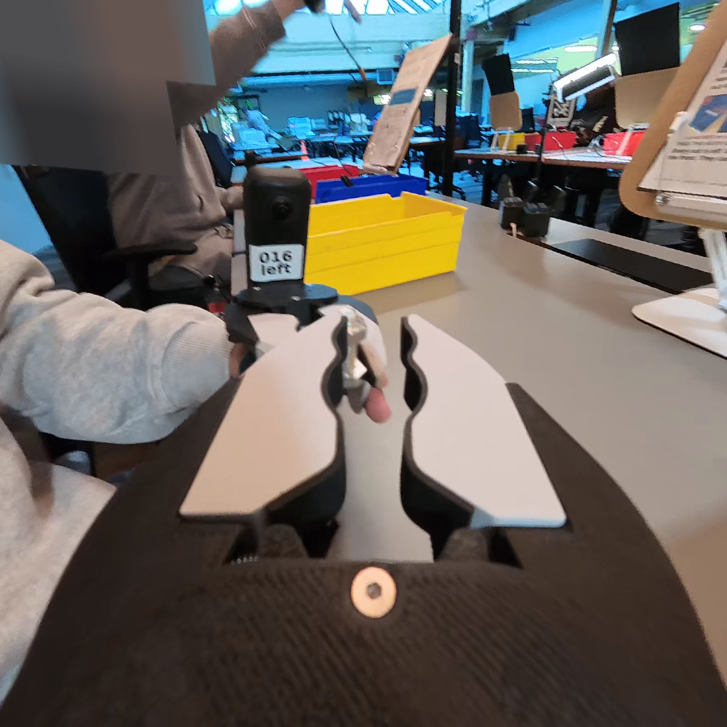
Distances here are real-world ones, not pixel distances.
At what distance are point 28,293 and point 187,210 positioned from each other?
0.739m

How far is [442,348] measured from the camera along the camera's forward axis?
0.109m

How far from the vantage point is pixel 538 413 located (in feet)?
0.283

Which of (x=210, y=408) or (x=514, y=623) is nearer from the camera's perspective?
(x=514, y=623)

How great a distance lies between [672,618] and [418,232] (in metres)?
0.538

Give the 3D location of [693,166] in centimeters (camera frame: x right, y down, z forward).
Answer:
(32.5, -19.4, 33.5)

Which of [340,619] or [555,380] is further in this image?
[555,380]

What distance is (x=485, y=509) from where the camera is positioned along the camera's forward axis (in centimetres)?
6.7

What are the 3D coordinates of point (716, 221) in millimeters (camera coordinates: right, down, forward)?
(326, -132, 318)

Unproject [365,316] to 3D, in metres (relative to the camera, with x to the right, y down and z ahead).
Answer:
(0.002, -0.032, 0.235)

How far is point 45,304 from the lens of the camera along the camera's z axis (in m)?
0.343

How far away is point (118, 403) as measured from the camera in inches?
13.38

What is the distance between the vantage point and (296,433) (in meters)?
0.082

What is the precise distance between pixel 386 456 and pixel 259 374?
0.699ft

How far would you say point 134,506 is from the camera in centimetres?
6.8

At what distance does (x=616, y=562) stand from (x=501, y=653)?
26 mm

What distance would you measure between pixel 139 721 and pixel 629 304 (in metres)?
0.580

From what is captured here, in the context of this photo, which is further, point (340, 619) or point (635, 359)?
point (635, 359)

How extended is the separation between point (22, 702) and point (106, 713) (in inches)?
0.52

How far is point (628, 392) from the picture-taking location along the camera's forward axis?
1.076 feet

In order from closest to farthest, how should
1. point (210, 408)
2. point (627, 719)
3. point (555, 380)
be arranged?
point (627, 719)
point (210, 408)
point (555, 380)

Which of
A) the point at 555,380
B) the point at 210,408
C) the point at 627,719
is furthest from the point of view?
the point at 555,380

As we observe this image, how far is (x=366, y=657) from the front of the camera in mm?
47
